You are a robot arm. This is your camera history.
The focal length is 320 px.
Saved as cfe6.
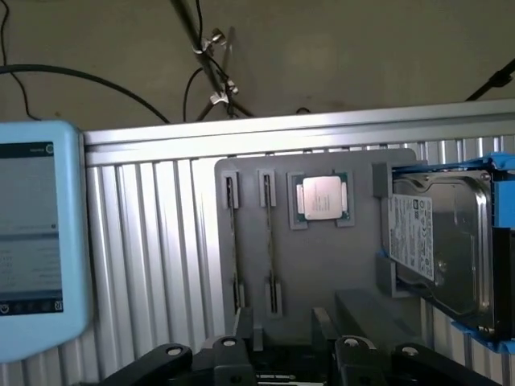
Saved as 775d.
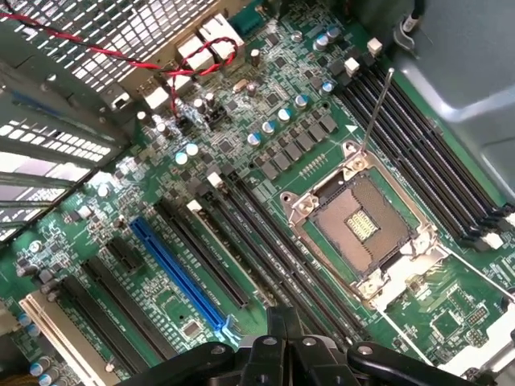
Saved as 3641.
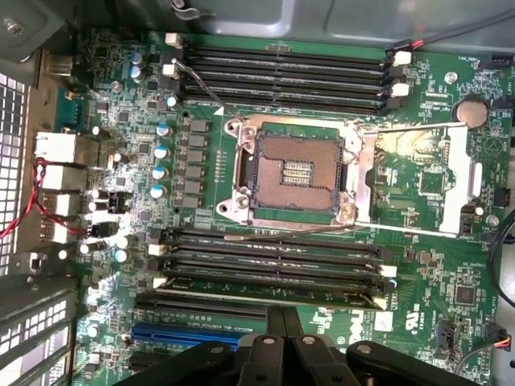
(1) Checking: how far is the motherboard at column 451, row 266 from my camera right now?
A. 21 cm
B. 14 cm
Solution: A
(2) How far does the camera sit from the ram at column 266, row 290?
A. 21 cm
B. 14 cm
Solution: A
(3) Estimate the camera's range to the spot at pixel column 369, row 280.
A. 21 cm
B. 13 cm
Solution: A
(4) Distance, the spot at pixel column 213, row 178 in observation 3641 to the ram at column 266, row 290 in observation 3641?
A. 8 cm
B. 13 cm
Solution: A
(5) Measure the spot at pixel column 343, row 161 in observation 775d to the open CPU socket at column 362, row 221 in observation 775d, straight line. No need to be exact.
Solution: 4 cm
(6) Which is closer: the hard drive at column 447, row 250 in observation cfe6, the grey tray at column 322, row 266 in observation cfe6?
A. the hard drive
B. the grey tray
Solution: A
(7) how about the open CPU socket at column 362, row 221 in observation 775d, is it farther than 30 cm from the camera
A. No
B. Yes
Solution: A
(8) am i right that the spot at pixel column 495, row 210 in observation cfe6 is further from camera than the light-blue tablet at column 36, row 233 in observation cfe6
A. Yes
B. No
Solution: B
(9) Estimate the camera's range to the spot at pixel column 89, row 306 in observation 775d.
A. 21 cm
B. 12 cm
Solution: A
